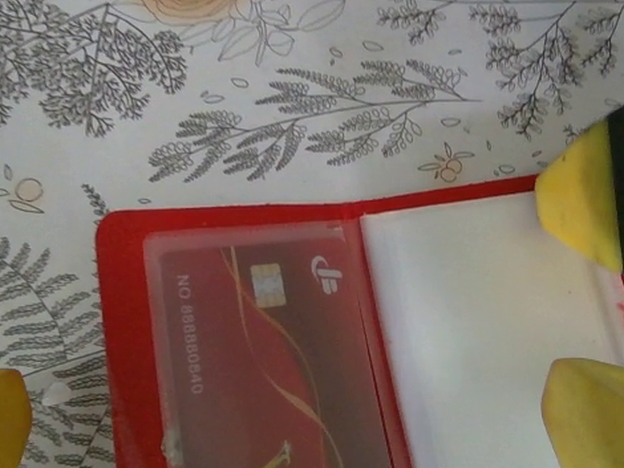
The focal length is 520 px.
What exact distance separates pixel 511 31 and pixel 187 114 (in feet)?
0.392

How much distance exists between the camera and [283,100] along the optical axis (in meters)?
0.165

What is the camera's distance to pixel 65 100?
153 mm

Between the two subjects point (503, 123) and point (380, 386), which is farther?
point (503, 123)

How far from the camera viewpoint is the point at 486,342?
151mm

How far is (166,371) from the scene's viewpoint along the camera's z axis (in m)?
0.116

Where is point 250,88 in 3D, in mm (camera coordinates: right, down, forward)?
(-20, -47, 164)

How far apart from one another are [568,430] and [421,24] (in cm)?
13.9

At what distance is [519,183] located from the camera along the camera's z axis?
0.560 feet

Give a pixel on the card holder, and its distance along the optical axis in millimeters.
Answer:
(125, 320), 116 millimeters

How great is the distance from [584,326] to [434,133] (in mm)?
73

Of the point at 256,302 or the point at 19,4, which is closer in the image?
the point at 256,302

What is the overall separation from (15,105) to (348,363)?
0.125m

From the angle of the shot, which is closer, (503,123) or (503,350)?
(503,350)

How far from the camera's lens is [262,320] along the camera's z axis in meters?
0.130

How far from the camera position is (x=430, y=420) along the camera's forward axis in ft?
0.467

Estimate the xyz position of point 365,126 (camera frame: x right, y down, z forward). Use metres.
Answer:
(0.017, -0.035, 0.168)

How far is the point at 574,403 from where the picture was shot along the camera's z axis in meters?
0.091
